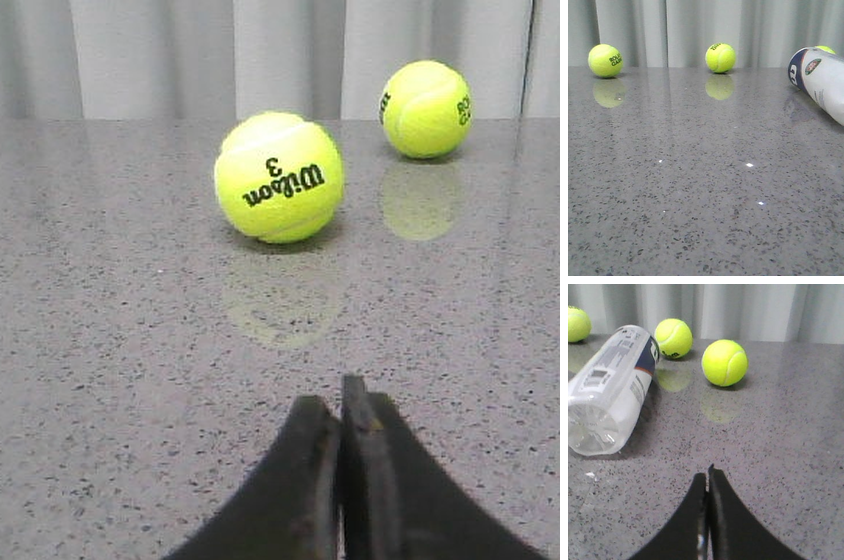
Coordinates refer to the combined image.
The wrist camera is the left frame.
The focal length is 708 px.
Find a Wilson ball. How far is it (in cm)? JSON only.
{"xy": [280, 178], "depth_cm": 35.6}
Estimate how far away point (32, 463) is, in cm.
23.2
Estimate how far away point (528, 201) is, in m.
0.45
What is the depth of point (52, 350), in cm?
29.4
